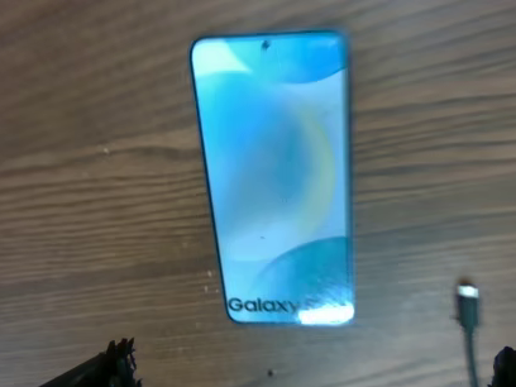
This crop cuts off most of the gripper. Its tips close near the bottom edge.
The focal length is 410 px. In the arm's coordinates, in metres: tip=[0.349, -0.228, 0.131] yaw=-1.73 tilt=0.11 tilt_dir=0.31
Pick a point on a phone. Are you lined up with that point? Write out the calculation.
Phone: pixel (271, 76)
Where the gripper would land: (329, 209)
Offset right in the image ~ -0.028 m
Offset up in the image ~ 0.064 m
Image right, in the arm's axes = (cos(yaw), sin(yaw)) = (cos(-1.73), sin(-1.73)) = (-0.159, -0.987)
Image up, in the arm's axes = (-sin(yaw), cos(yaw)) = (0.987, -0.159)
Move = offset right * image right + offset up * image up = -0.028 * (-0.159, -0.987) + 0.064 * (0.987, -0.159) = (0.068, 0.017) m
New position = tip + move = (0.349, -0.228) + (0.068, 0.017) = (0.417, -0.211) m
Length of the move = sqrt(0.068**2 + 0.017**2) = 0.070 m
Lined up (within 0.02 m)? 0.070 >= 0.02, so no
